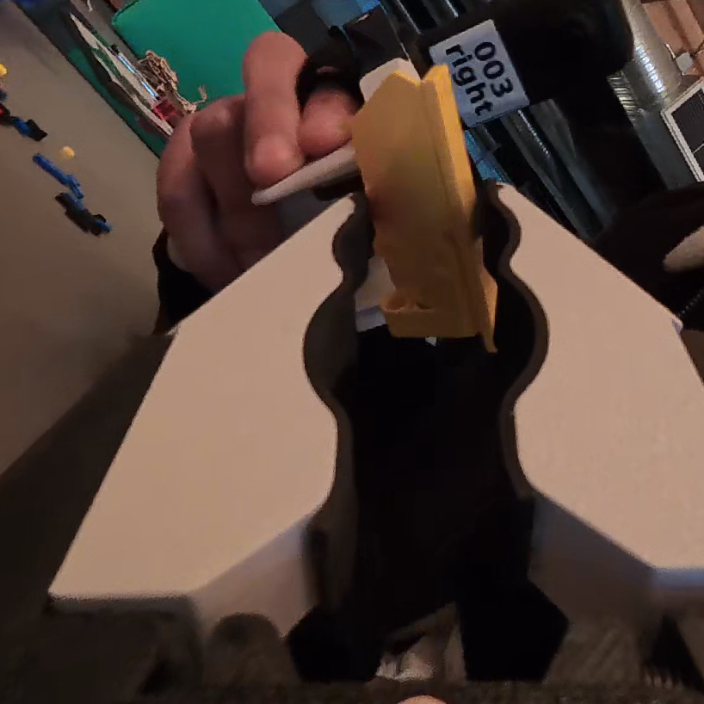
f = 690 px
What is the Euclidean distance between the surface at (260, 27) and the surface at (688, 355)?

about 1.462 m

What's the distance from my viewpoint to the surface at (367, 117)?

about 0.130 m

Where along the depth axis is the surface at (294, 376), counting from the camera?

about 0.089 m

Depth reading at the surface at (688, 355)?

about 0.086 m

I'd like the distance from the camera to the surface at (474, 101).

about 0.281 m

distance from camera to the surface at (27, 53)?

about 0.607 m

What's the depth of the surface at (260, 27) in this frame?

about 1.366 m

